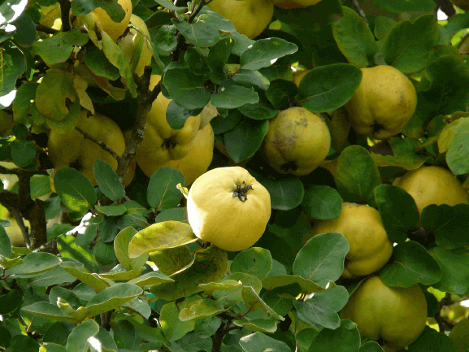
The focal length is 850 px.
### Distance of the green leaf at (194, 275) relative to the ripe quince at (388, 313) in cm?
33.6

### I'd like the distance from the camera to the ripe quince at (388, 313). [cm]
98.8

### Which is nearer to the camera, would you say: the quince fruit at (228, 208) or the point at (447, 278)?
quince fruit at (228, 208)

